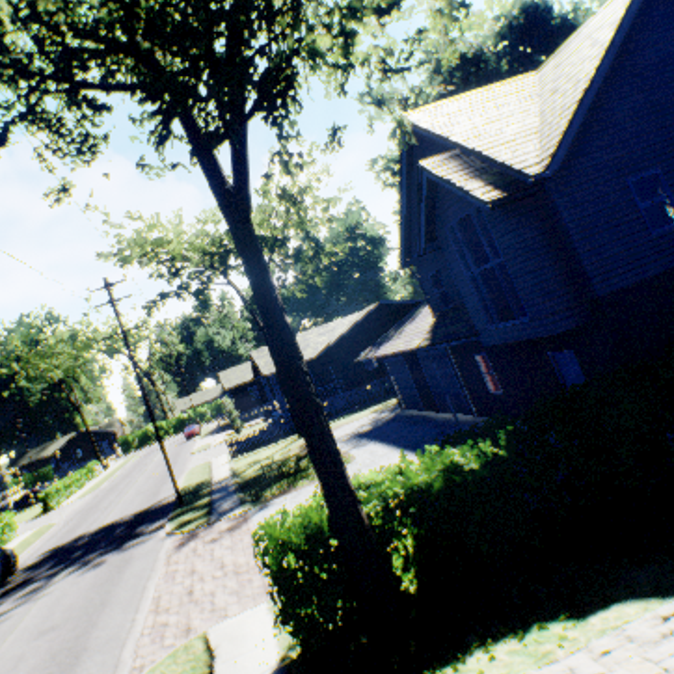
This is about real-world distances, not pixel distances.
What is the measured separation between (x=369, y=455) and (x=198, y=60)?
56.0 ft

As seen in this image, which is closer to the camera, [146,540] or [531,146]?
[531,146]

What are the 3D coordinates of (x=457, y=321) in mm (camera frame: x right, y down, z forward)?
(4224, -685, 22323)

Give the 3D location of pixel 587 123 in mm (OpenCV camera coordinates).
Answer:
(6518, -5705, 16194)

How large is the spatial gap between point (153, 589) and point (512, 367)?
13383 mm

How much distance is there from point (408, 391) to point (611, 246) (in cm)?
1798

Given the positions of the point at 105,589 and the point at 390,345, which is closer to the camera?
the point at 105,589

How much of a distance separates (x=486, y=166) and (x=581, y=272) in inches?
152

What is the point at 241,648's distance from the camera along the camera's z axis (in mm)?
11473

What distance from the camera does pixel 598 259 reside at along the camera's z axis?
52.0 feet

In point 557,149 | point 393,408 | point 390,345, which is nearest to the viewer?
point 557,149

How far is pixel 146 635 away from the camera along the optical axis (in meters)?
13.9

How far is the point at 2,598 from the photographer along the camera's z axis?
76.1 feet

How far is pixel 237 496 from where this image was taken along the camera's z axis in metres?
26.4

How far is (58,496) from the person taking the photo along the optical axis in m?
53.0

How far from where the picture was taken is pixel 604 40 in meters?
16.4

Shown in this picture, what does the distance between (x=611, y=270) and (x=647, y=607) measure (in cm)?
923

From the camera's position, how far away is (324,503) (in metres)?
10.8

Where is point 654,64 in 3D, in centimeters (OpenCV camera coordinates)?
(855, -752, 1679)

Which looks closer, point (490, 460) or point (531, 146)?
point (490, 460)

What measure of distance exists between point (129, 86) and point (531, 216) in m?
10.6

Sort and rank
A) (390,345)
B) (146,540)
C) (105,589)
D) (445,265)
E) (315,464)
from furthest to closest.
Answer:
(390,345)
(146,540)
(445,265)
(105,589)
(315,464)

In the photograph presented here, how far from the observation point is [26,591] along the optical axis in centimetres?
2298
